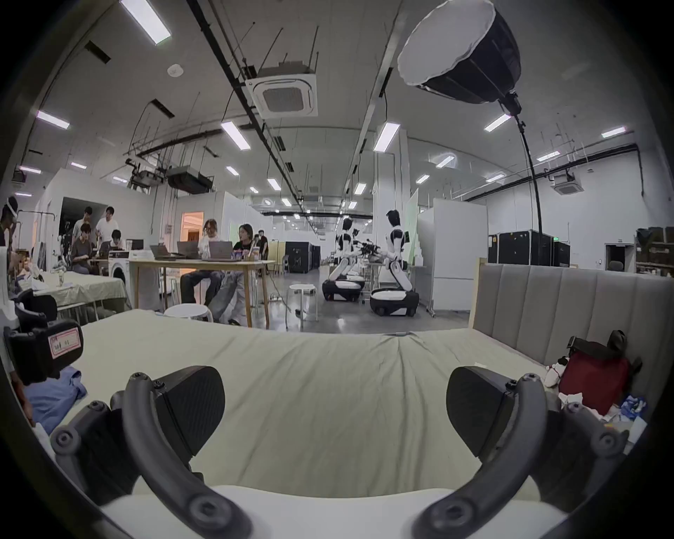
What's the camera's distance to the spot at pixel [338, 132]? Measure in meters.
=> 5.57
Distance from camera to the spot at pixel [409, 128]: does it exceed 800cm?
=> nope
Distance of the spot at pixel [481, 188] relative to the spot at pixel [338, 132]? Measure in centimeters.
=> 607
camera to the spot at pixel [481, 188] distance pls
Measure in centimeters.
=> 639
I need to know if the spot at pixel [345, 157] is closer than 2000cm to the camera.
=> yep
